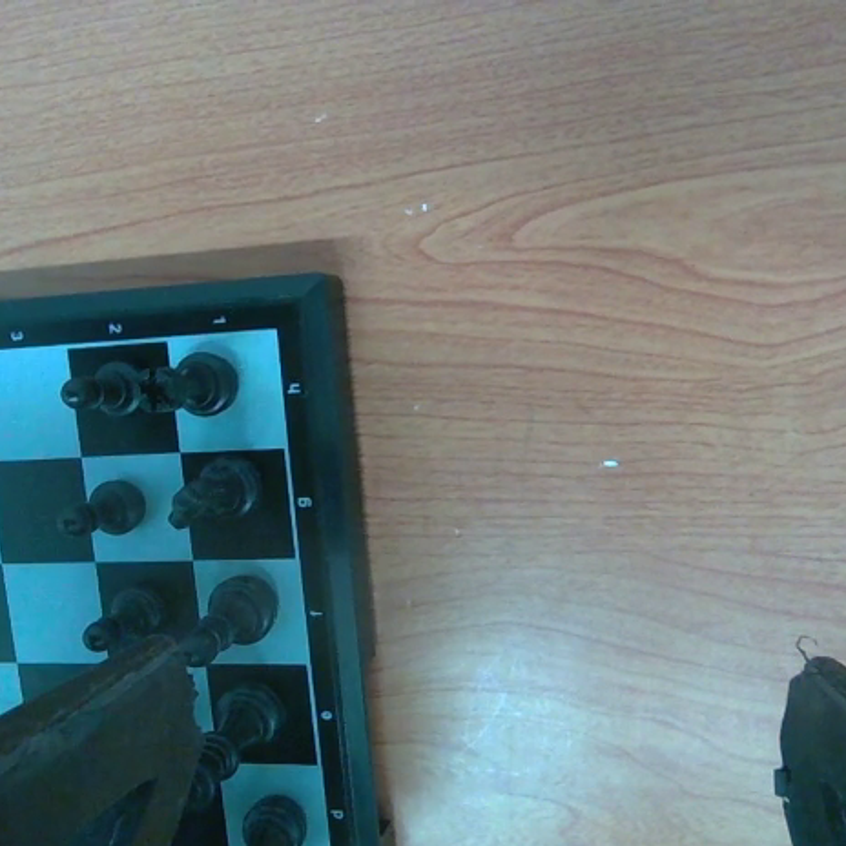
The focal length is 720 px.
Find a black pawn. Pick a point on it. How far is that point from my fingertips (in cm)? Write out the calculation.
Where the fingertips would meet: pixel (493, 689), depth ≈ 9.5 cm
Black pawn: pixel (243, 602), depth ≈ 19.5 cm
Forward = object depth − fingertip depth = 19.5 − 9.5 = 10.0 cm
Right of the fingertips ≈ -6.7 cm
Down from the fingertips ≈ 1.2 cm
Straight-line distance = √(forward² + right² + down²) = √(10.0² + (-6.7)² + 1.2²) = 12.1 cm
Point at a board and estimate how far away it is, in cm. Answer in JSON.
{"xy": [4, 591], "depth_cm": 21.6}
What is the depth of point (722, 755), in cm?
20.9
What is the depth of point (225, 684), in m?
0.210
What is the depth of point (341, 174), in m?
0.201
